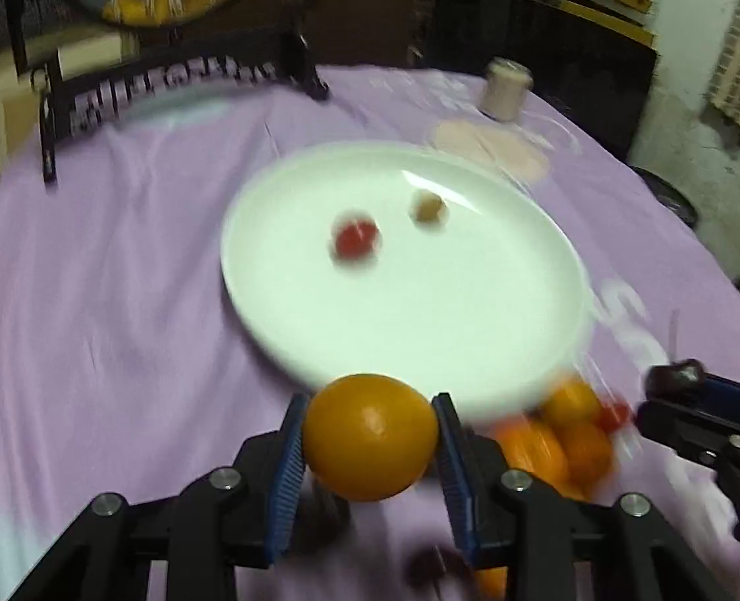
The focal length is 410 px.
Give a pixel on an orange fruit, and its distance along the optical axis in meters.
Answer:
(370, 437), 0.094 meters

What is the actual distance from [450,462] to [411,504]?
4.40 inches

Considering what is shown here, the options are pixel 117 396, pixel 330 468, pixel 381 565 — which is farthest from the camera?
pixel 117 396

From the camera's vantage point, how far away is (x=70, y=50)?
29.31 inches

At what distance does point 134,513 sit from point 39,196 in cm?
42.2

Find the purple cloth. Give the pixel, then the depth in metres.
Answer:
[73,310], 0.227 metres

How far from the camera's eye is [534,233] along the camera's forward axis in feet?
1.033

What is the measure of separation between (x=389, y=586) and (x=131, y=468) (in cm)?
14.0

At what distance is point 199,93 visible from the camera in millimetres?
467

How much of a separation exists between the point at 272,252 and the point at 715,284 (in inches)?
18.65

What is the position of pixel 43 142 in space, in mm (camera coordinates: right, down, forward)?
(-368, -179, 319)

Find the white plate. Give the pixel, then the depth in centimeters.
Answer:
(435, 317), 26.2 centimeters

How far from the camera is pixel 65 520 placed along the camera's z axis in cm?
13.9

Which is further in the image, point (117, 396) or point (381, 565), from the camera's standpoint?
point (117, 396)

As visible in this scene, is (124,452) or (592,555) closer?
(592,555)

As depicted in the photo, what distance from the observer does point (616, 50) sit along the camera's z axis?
1.068 m

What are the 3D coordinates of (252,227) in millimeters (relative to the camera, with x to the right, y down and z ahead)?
(-81, -51, 270)

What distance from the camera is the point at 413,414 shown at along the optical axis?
10.0 cm

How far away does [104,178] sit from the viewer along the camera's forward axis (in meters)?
0.338

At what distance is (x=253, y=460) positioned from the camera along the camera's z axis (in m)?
0.087
